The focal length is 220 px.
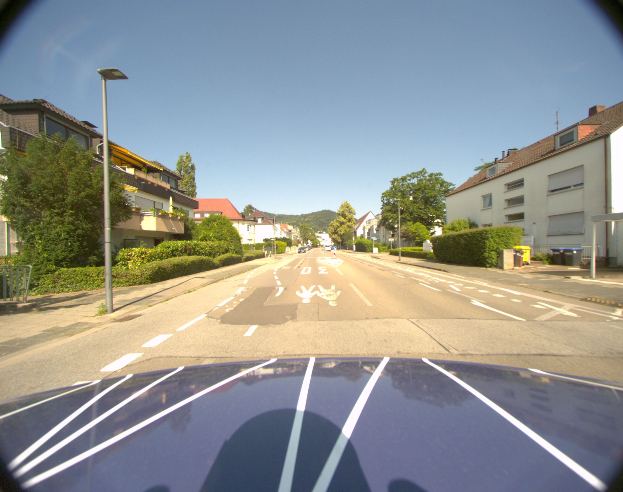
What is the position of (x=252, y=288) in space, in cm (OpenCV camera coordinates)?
(-246, 162, 887)

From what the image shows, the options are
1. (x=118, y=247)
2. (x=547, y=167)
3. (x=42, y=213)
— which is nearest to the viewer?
(x=42, y=213)

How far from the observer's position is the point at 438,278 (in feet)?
30.0

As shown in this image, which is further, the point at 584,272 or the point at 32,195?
the point at 584,272

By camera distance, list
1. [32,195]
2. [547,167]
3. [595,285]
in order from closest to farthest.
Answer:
[595,285] < [32,195] < [547,167]

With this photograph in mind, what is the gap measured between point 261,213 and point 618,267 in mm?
70209

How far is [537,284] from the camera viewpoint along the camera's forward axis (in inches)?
303

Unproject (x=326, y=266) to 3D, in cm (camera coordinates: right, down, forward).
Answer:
(90, 119, 1424)

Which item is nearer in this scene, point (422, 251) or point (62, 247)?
point (62, 247)

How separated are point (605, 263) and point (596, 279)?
615cm

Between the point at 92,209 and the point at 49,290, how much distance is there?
3.56 metres

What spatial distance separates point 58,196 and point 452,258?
73.2 feet

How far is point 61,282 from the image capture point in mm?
8752

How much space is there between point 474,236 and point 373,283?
1012cm

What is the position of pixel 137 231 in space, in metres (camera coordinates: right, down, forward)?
(-11.05, -1.09, 13.78)

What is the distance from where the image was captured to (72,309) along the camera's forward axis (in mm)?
6209

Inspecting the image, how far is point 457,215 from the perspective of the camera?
1017 inches

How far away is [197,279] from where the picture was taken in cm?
1129

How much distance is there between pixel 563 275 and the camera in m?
8.93

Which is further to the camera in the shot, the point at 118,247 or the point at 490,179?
the point at 490,179

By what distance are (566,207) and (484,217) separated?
7165mm

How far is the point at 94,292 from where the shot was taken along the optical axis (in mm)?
8696

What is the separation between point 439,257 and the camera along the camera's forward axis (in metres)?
18.1
